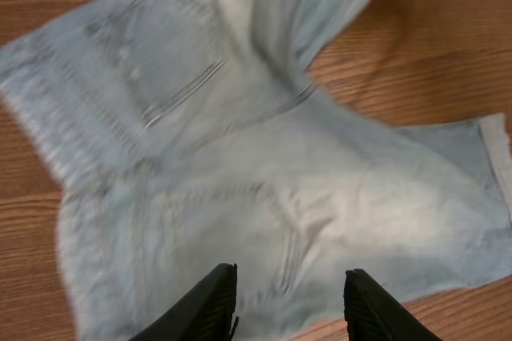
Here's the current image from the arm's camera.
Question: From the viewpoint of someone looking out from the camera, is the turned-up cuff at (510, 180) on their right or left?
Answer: right

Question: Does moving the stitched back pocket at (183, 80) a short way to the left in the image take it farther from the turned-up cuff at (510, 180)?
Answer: yes

